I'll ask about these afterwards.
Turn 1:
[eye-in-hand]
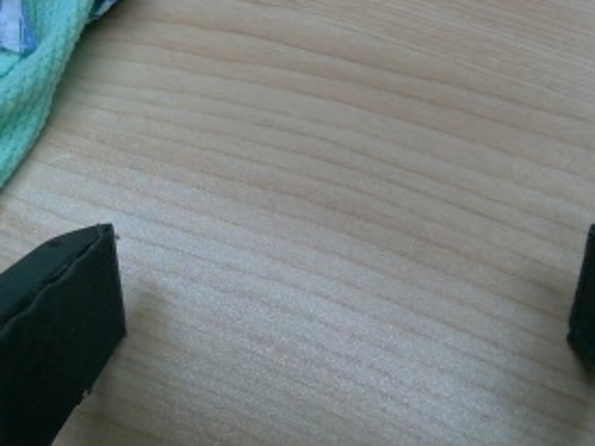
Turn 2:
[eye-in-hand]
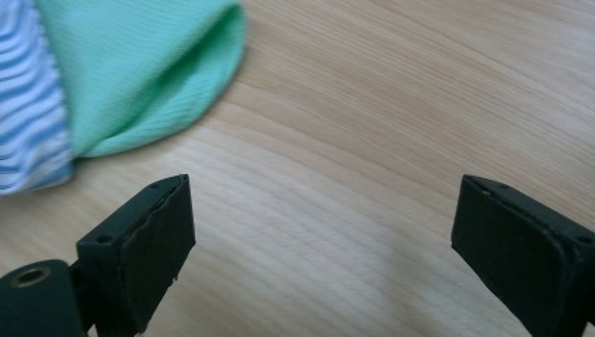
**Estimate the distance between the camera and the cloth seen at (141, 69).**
Roughly 0.141 m.

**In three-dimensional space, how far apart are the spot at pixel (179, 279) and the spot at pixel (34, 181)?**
Roughly 0.072 m.

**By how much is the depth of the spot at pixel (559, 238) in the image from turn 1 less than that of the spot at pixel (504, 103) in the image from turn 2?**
0.046 m.

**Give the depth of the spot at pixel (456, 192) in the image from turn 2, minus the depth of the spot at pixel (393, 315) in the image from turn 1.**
0.034 m.

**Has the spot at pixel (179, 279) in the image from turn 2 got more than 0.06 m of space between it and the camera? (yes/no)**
Yes.

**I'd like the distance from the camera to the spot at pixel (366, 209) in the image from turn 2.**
Roughly 0.127 m.

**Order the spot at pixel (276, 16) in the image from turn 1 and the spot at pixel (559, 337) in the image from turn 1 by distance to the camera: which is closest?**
The spot at pixel (559, 337) in the image from turn 1.

